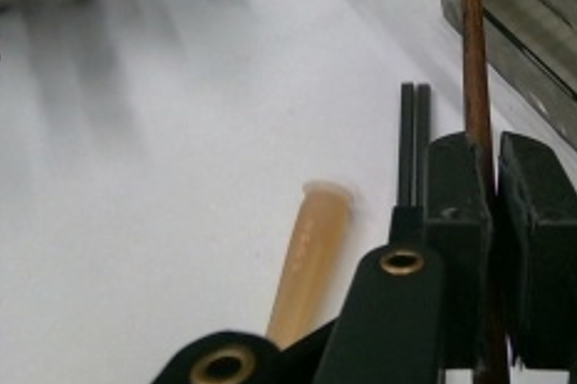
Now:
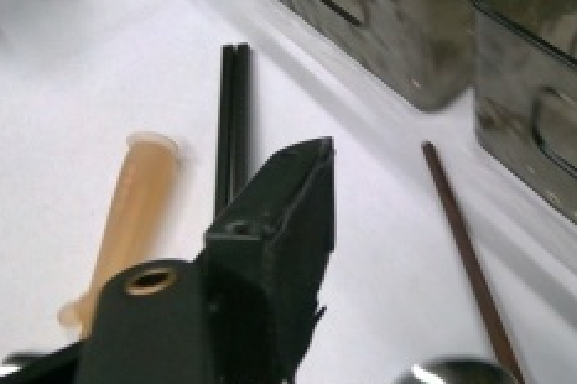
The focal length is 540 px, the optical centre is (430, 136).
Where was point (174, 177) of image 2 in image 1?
[346, 231]
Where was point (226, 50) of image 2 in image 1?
[405, 88]
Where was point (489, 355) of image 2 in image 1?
out of view
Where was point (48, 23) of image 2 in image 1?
[220, 24]
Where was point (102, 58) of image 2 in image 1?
[273, 73]
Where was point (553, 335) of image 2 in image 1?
out of view
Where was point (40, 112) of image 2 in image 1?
[210, 126]
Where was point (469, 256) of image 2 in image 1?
out of view
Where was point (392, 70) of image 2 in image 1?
out of view
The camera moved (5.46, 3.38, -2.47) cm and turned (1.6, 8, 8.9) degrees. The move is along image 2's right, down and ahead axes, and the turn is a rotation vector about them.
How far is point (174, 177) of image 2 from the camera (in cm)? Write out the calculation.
In image 1: (346, 231)
Lens distortion: small
Corrected for the turn = (346, 231) rotated by (-1.6, -8, -8.9) degrees = (284, 268)
Disparity in x = 284 - 174 = 110 px
Pixels from centre = 284 - 430 = -146 px
Depth = (focal length * move right - pixels from centre * move ahead) / disparity = (540 * 5.46 - (-146) * (-2.47)) / 110 = (2948.4 - 360.62) / 110 = 2587.78 / 110 = 23.5 cm
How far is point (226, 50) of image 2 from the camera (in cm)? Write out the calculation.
In image 1: (405, 88)
Lens distortion: small
Corrected for the turn = (405, 88) rotated by (-1.6, -8, -8.9) degrees = (323, 113)
Disparity in x = 323 - 226 = 97 px
Pixels from centre = 323 - 430 = -107 px
Depth = (focal length * move right - pixels from centre * move ahead) / disparity = (540 * 5.46 - (-107) * (-2.47)) / 97 = (2948.4 - 264.29) / 97 = 2684.11 / 97 = 27.7 cm
